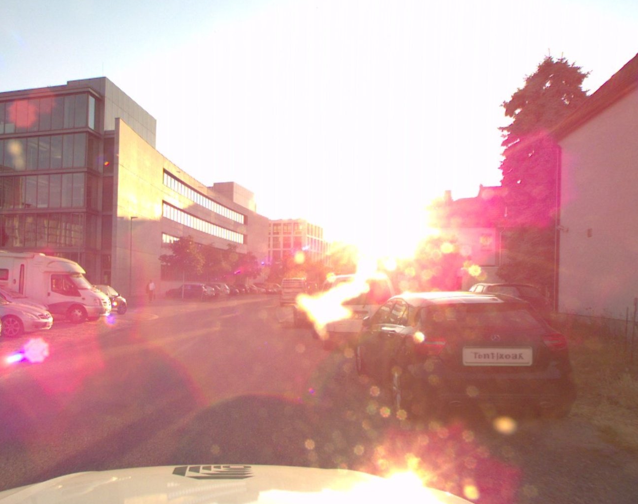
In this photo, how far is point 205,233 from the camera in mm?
66242

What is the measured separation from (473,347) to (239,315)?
20424 mm

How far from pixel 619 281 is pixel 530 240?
675 centimetres

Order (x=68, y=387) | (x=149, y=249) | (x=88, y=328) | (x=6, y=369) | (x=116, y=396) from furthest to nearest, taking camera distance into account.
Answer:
(x=149, y=249) → (x=88, y=328) → (x=6, y=369) → (x=68, y=387) → (x=116, y=396)

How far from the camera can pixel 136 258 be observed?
139ft

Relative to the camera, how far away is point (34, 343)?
11334mm

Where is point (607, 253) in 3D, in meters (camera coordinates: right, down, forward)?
(6.96, 0.11, 14.33)

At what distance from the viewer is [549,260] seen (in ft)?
65.8

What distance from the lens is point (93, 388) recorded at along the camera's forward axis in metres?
6.57

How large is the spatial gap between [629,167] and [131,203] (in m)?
36.4

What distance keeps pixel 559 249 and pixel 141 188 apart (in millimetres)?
36303

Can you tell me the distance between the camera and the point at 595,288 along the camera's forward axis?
1482 centimetres

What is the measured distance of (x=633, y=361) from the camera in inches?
382

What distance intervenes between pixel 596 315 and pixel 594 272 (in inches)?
43.8

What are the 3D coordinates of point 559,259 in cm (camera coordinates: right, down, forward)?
(702, 28, 1698)

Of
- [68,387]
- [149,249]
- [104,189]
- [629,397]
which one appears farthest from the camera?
[149,249]

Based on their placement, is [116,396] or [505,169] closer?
[116,396]

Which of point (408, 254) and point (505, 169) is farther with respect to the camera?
point (408, 254)

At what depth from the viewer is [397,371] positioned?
575cm

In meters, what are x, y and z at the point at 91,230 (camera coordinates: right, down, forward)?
(-20.64, -2.07, 40.13)

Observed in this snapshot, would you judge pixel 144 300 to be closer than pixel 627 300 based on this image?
No

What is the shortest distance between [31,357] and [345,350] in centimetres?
729

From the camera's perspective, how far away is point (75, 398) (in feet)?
19.5
